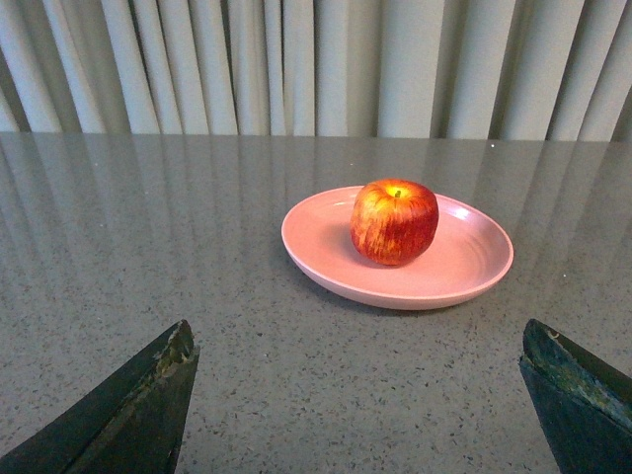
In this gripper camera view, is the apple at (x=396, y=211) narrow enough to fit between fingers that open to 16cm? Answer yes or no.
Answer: yes
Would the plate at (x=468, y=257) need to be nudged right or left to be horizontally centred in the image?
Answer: left
